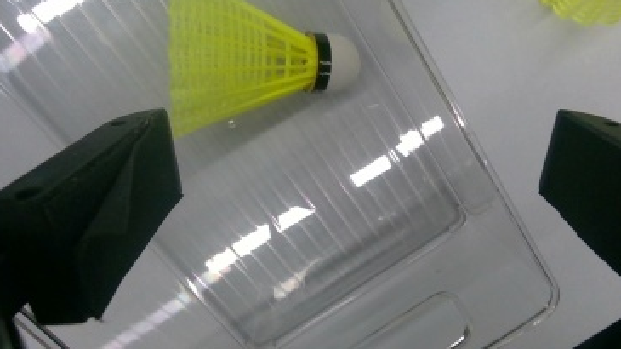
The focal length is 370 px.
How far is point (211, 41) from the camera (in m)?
0.131
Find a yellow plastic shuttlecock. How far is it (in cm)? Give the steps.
Position in the image: (244, 60)
Edge pixels: (168, 50), (349, 42)
Apparent size = √((349 − 168)² + (50 − 42)²) = 181 px
True size ≈ 7.2 cm
Distance from the camera = focal length × true size ÷ apparent size = 370 × 7.2 ÷ 181 = 14.7 cm
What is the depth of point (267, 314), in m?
0.214
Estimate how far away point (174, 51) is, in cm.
12.6
